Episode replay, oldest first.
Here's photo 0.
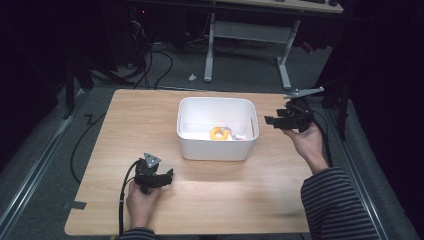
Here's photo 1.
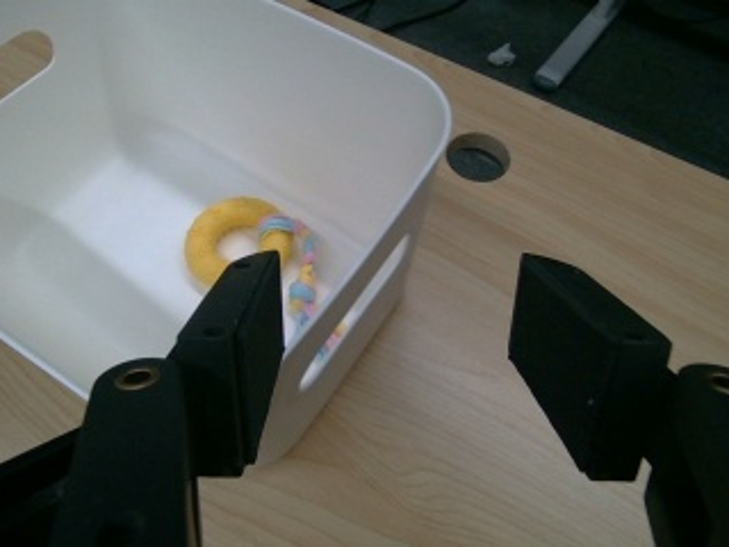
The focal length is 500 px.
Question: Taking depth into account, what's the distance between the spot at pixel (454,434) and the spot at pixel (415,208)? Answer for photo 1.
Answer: 0.149 metres

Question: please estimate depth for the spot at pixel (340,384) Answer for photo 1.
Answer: 0.298 metres

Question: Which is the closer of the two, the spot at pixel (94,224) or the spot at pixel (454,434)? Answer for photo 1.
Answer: the spot at pixel (454,434)

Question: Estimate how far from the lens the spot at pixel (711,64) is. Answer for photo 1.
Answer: 1.382 metres

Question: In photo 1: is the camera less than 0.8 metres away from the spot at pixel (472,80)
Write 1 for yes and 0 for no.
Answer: 1

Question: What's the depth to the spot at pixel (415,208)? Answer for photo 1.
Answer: 0.200 metres

